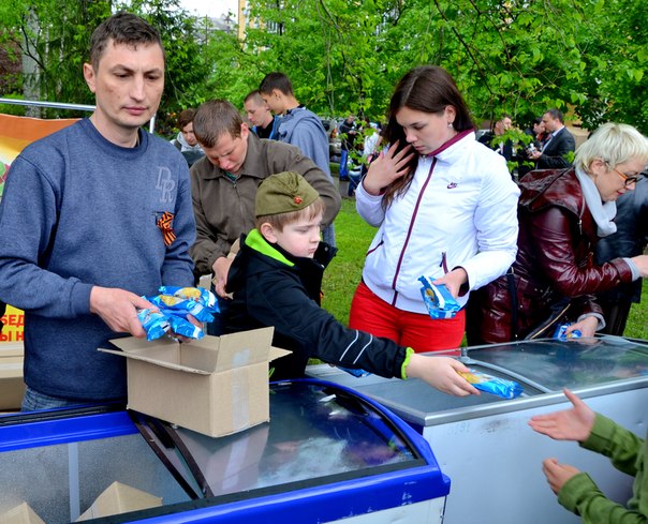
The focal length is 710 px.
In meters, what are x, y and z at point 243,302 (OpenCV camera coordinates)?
(-0.27, 0.14, 2.41)

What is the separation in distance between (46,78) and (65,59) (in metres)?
0.64

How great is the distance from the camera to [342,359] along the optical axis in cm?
214

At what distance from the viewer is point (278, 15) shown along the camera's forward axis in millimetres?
9672

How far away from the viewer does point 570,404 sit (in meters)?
2.64

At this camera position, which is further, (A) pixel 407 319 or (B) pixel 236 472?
(A) pixel 407 319

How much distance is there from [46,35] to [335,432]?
1564 cm

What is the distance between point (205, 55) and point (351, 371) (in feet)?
48.5

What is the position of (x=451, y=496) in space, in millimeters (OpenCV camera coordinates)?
(423, 782, 2369)

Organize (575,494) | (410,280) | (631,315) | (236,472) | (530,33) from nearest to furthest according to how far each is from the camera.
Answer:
(236,472) < (575,494) < (410,280) < (530,33) < (631,315)

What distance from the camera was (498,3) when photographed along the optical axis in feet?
17.6

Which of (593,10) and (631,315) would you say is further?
(631,315)

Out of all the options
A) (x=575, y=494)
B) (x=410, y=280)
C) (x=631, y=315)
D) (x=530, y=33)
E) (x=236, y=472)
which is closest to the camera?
(x=236, y=472)

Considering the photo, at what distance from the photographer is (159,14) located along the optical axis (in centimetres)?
1500

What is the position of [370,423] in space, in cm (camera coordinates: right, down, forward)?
(14, 48, 209)

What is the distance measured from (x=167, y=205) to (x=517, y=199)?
5.23 feet

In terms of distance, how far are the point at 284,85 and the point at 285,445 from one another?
4.54m

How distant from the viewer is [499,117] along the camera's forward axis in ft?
16.5

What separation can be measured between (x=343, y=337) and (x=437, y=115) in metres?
1.19

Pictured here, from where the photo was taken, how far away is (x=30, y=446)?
1.93 metres

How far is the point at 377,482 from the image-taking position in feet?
5.74

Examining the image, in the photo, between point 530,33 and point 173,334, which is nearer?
point 173,334

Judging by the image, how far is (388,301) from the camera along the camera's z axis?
123 inches
